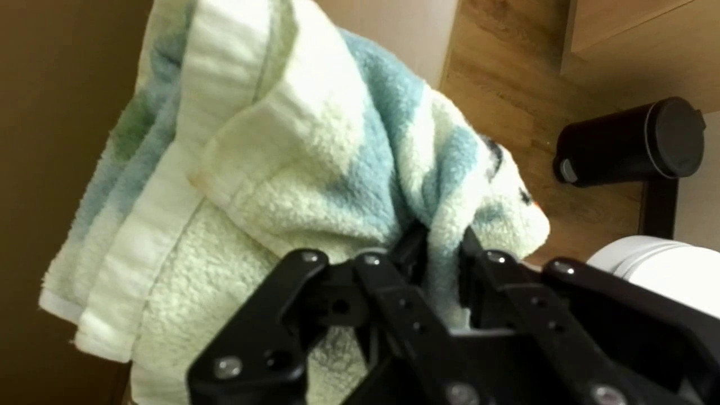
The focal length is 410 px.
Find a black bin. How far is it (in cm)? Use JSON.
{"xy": [624, 143], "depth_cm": 106.8}
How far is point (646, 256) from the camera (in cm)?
69.3
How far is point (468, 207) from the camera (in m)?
0.144
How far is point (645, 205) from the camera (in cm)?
140.3
